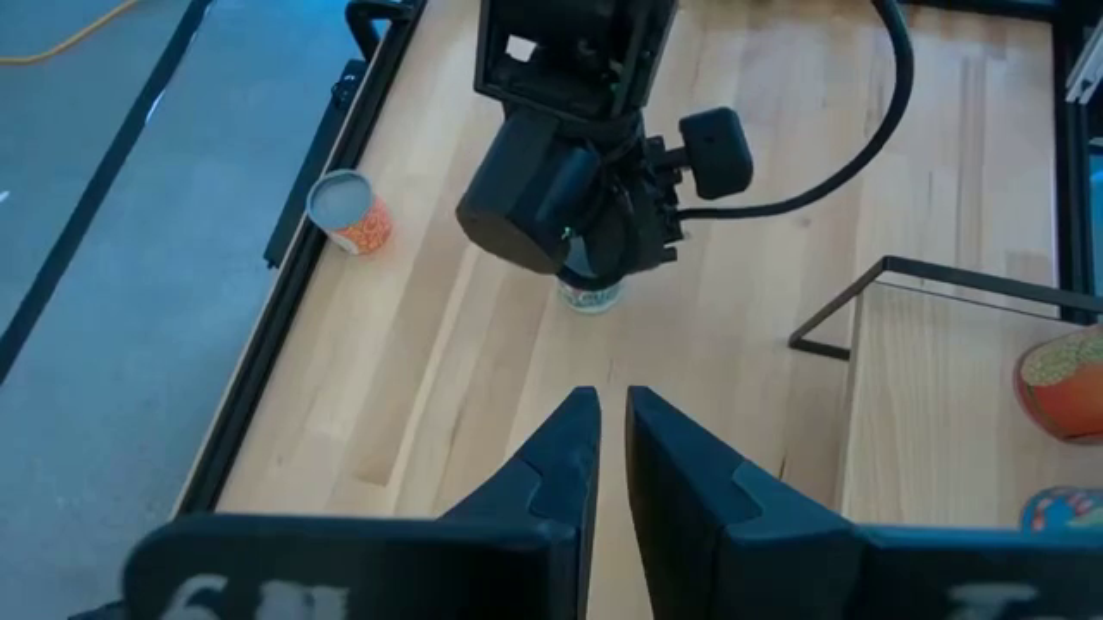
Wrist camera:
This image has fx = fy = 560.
For the orange can at (347, 209), the width is 6.0 centimetres.
From where the picture was taken, the orange can at (347, 209) is about 53.1 centimetres away.
Physically, the orange can at (347, 209) is about 8.6 centimetres in length.
